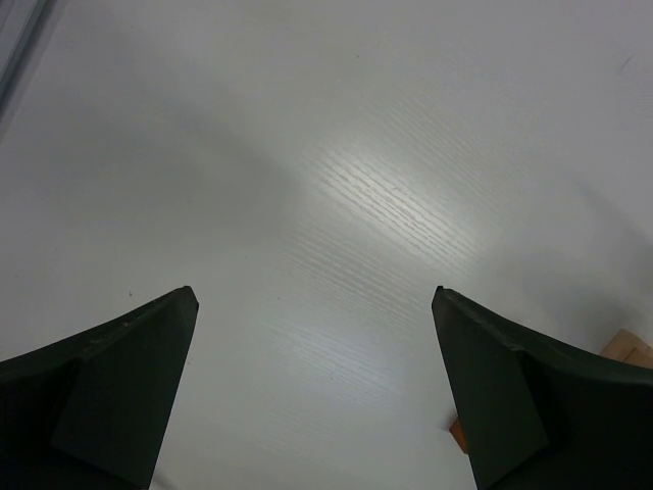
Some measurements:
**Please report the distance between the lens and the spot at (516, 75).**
0.292 metres

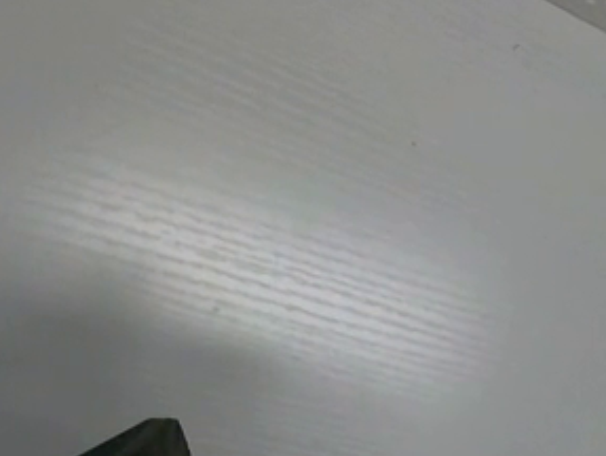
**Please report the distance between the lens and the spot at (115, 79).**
0.311 metres

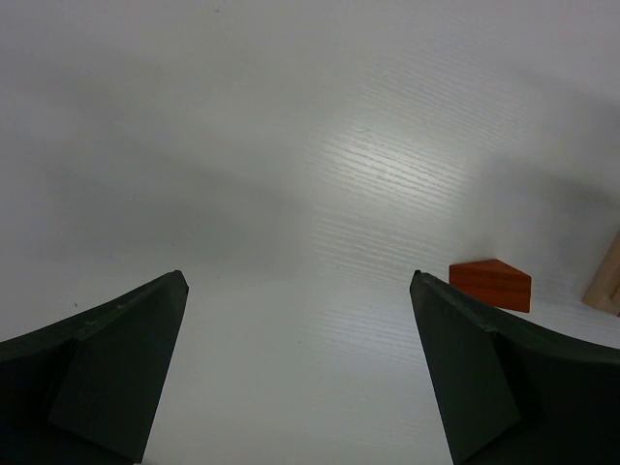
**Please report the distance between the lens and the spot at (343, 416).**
0.327 metres

